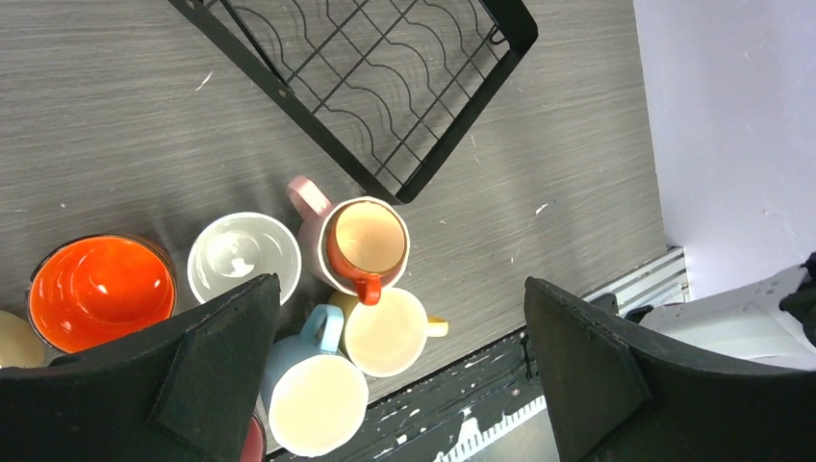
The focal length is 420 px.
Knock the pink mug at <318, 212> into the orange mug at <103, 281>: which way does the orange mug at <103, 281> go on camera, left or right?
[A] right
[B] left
B
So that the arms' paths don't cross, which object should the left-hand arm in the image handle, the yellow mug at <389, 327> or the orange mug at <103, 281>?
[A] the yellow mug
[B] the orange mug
B
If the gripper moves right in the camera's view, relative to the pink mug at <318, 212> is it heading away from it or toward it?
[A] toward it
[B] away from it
B
